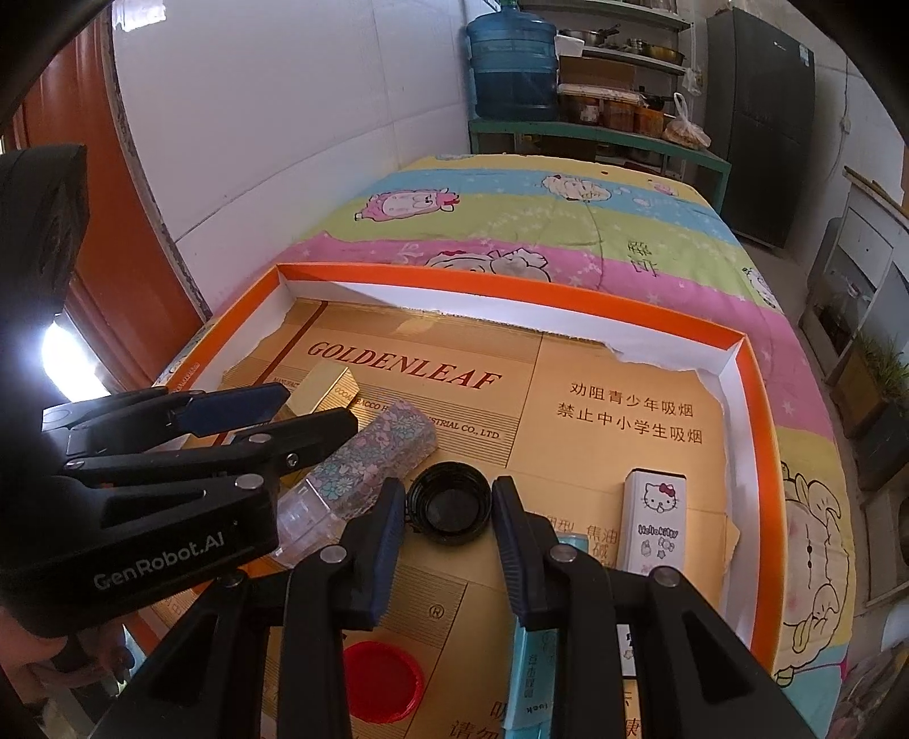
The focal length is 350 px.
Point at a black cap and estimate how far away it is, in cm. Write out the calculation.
Position in the image: (448, 502)
Edges: (447, 461), (447, 545)
Span in pixels = 545 − 461 = 84 px
True span ≈ 3.1 cm
Depth = focal length × true span ÷ span in pixels = 350 × 3.1 ÷ 84 = 12.9 cm
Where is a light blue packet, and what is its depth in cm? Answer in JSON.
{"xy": [531, 683], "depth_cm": 7.8}
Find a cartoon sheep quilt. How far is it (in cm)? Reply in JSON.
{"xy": [568, 227], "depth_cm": 27.9}
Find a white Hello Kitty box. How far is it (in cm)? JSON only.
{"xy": [653, 518], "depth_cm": 10.5}
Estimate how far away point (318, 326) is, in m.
0.213
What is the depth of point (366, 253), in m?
0.273
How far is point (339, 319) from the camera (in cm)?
21.4
